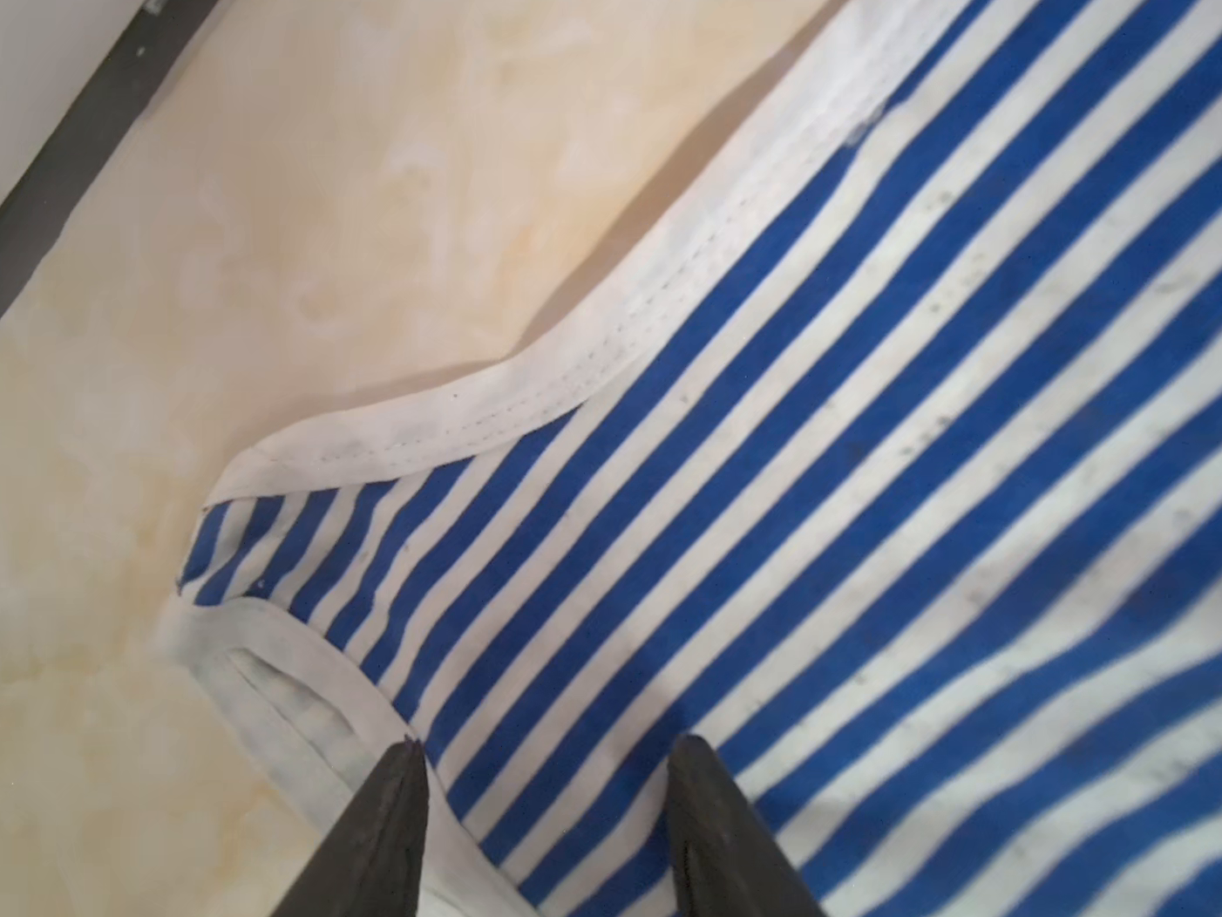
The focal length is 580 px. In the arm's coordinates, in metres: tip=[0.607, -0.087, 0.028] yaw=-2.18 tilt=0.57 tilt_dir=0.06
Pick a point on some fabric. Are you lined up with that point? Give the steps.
Fabric: pixel (910, 499)
Spot straight below the gripper: (551, 756)
Error right in the image: about 0.054 m
Error up in the image: about 0.044 m
Image right, in the arm's axes = (cos(yaw), sin(yaw)) = (cos(-2.18), sin(-2.18)) = (-0.572, -0.820)
Image up, in the arm's axes = (-sin(yaw), cos(yaw)) = (0.820, -0.572)
Move = error right * image right + error up * image up = 0.054 * (-0.572, -0.820) + 0.044 * (0.820, -0.572) = (0.005, -0.069) m
New position = tip + move = (0.607, -0.087) + (0.005, -0.069) = (0.612, -0.156) m
Distance to move = sqrt(0.005^2 + (-0.069)^2) = 0.069 m
Lined up (within 0.02 m)? 0.069 >= 0.02, so no
